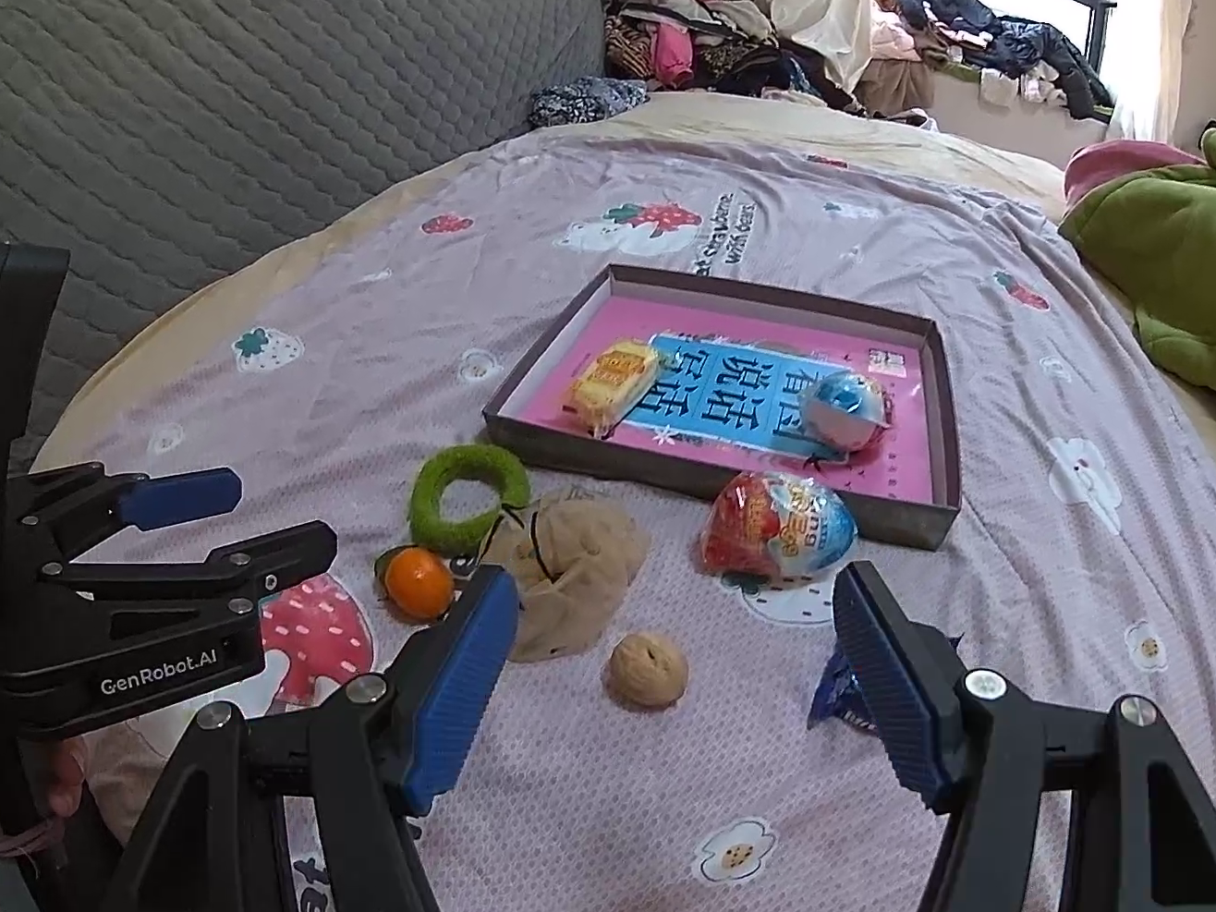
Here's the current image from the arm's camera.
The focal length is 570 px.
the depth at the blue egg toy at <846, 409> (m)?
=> Around 0.33 m
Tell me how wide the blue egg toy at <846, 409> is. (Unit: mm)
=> Around 52 mm
